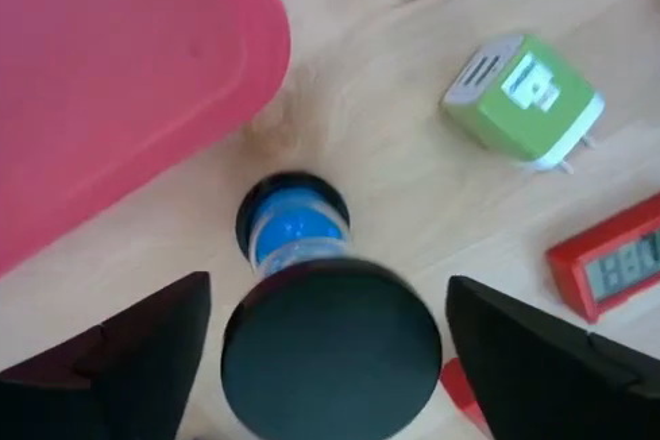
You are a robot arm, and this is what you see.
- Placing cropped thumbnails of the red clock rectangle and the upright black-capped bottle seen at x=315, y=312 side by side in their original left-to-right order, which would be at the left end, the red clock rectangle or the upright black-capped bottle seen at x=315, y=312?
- the upright black-capped bottle
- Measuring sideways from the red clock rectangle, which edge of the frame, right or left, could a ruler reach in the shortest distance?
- right
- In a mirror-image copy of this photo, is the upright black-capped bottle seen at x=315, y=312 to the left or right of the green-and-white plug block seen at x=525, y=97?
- right
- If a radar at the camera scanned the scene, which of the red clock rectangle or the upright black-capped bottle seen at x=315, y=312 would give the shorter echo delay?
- the upright black-capped bottle
